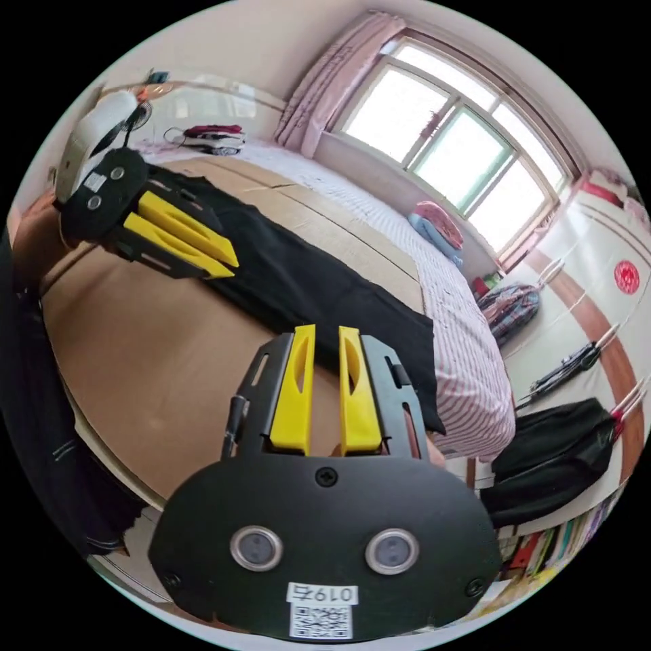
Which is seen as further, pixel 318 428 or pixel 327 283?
pixel 327 283

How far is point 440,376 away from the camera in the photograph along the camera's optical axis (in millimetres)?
496

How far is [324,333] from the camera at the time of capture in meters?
0.344

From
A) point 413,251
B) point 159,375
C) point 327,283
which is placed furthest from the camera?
point 413,251

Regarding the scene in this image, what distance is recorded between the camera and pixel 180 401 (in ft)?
0.603

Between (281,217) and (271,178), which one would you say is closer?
(281,217)

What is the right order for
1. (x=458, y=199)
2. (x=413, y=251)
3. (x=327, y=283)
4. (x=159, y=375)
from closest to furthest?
(x=159, y=375) < (x=327, y=283) < (x=413, y=251) < (x=458, y=199)

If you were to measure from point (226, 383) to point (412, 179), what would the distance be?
3202 millimetres

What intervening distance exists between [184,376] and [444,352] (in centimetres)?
70.4

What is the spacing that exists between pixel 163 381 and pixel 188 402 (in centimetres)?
4.4

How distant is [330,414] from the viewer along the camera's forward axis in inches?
10.67

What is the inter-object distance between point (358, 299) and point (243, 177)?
2.776ft

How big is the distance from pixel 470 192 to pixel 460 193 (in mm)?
198

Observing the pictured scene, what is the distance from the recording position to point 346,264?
547 millimetres

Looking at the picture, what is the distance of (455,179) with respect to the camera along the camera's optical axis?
1.989 meters

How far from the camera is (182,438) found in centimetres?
16.2

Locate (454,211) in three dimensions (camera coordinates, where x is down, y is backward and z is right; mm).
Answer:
(-1819, -2169, 1976)

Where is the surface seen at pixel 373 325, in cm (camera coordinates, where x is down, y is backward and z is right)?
(-1.3, -42.8, 11.2)

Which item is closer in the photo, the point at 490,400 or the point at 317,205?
the point at 490,400

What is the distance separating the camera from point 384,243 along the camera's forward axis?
90.9 cm

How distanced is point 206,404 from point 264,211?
59.7cm

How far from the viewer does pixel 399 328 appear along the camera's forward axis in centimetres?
46.8

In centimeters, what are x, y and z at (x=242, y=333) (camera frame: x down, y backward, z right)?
(0.5, -27.6, -12.7)
